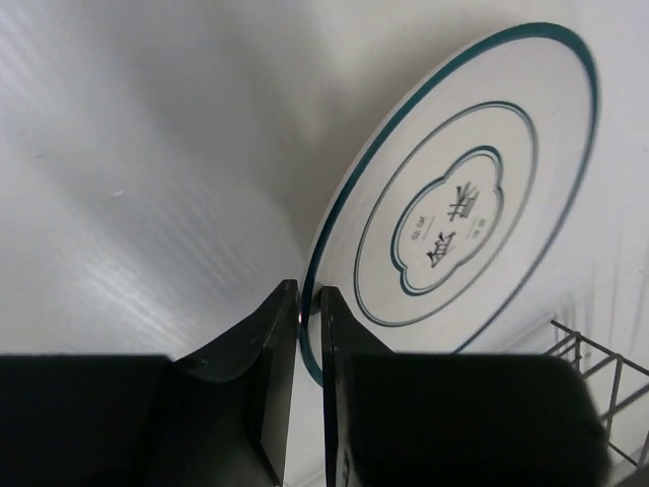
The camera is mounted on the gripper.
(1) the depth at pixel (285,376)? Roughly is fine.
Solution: Roughly 12 cm
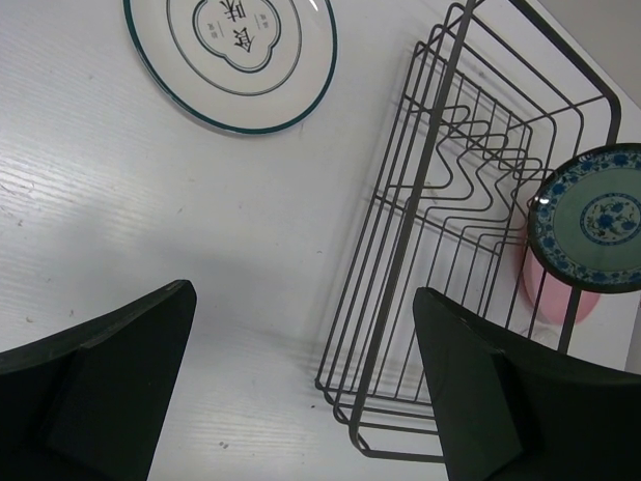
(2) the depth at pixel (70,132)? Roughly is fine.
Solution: Roughly 29 cm
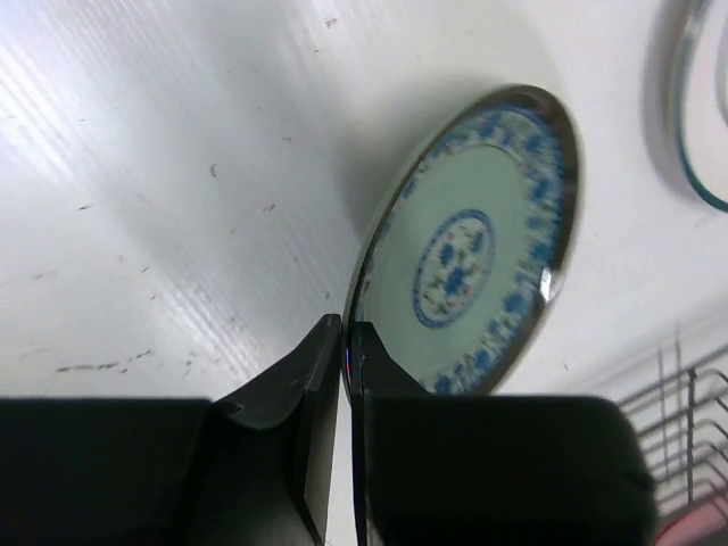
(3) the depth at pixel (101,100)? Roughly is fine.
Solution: Roughly 15 cm
